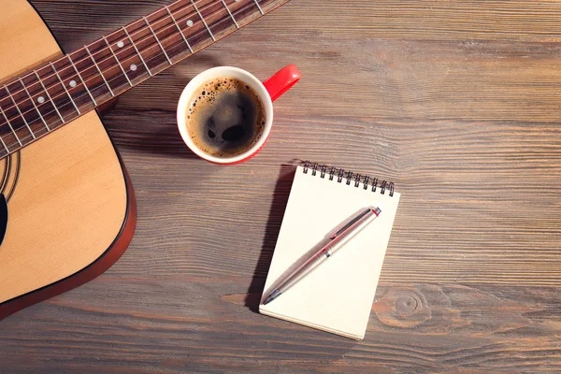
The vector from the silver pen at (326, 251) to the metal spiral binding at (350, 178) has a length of 7.1 centimetres.
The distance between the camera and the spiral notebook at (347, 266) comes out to 56.8 centimetres.
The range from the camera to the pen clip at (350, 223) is 56.6 centimetres.
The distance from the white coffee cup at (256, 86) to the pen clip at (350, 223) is 15.1 centimetres.
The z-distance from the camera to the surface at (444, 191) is 58.0 centimetres.
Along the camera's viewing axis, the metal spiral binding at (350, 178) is 57.1 centimetres out.
